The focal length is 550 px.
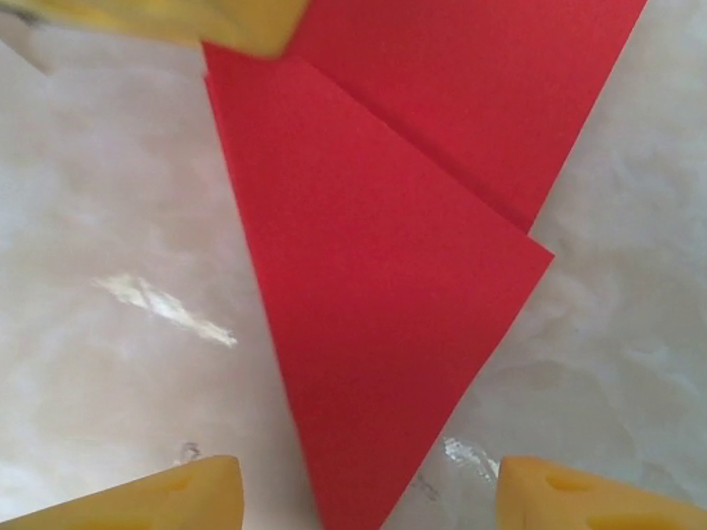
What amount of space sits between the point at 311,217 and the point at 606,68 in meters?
0.098

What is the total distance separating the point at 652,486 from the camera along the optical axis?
0.143 metres

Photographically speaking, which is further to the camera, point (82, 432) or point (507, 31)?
point (507, 31)

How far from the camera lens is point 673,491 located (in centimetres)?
14.3

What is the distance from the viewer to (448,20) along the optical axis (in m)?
0.149

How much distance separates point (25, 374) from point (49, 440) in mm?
16

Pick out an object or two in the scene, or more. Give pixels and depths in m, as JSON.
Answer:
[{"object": "paper", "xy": [382, 258], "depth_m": 0.138}]

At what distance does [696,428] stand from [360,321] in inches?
3.91

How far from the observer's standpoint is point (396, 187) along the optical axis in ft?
0.458

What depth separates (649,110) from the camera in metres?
0.158

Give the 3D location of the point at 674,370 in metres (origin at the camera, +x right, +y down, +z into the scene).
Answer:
(0.090, 0.029, 0.148)

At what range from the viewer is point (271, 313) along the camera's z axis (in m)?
0.135

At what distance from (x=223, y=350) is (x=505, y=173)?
0.286 feet

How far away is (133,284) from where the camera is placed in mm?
133

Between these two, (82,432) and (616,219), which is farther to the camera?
(616,219)

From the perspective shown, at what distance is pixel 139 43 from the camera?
14.2cm

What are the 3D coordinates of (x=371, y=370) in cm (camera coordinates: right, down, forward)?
(0.5, 2.6, 13.6)

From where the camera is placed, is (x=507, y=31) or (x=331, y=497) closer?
(x=331, y=497)
